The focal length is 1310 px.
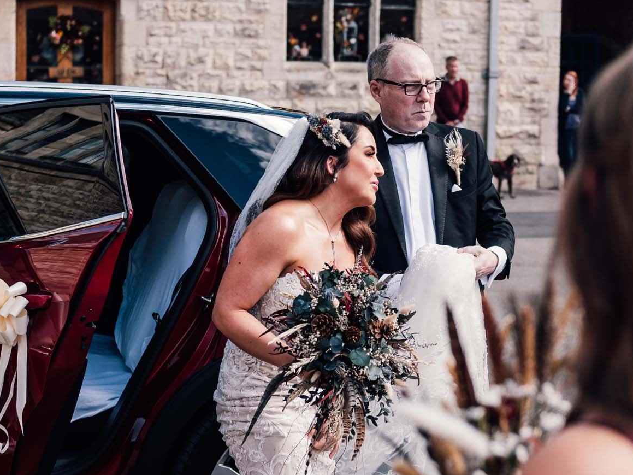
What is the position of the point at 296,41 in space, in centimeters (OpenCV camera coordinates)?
(-27, -271, 1841)

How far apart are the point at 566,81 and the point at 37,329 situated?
17.3 meters

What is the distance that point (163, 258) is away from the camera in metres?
5.70

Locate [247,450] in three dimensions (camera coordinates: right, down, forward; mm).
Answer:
(-213, 659, 4042)

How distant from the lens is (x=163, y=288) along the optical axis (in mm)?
5676

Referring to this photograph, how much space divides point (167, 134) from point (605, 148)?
3796 mm

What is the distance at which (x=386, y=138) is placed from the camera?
5.06 metres

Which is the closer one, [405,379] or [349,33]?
[405,379]

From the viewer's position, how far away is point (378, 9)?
733 inches

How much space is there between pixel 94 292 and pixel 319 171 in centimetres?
85

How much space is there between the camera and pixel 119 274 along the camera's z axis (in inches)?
246

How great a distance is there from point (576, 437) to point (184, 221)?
173 inches

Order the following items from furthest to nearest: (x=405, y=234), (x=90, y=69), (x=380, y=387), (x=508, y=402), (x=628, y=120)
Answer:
(x=90, y=69) → (x=405, y=234) → (x=380, y=387) → (x=508, y=402) → (x=628, y=120)

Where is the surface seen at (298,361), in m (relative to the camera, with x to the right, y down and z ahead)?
(-0.05, 0.37, 3.91)

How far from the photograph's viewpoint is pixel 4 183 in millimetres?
4579

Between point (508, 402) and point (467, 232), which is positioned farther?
point (467, 232)

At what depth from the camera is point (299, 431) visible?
4.04m

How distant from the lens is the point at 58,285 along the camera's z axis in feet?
14.0

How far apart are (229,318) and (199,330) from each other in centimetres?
76

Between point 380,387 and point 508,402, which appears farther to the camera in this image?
point 380,387

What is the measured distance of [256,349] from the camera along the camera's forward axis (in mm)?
3975

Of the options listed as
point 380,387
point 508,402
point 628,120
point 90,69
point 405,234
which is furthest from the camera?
point 90,69

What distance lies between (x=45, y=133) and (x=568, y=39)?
2096 centimetres
